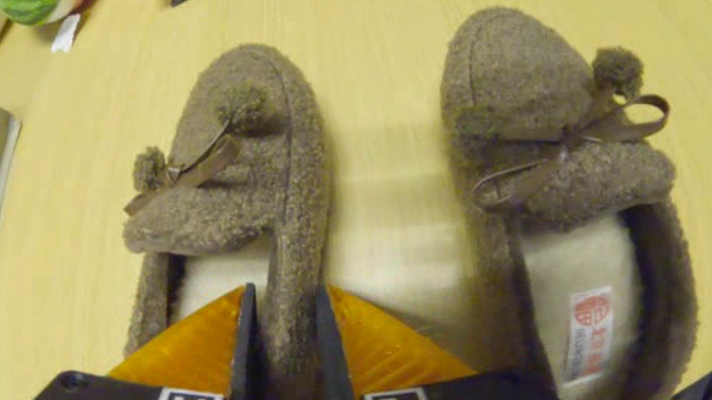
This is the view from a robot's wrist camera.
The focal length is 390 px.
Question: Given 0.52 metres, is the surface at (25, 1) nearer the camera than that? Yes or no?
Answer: yes

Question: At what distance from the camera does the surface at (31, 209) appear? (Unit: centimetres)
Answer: 22.6 centimetres

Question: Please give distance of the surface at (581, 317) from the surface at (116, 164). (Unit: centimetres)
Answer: 28.7 centimetres

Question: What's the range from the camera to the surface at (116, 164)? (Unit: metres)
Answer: 0.226 metres

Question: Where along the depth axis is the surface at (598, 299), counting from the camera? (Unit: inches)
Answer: 6.1 inches

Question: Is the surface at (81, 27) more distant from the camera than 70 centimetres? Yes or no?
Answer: no

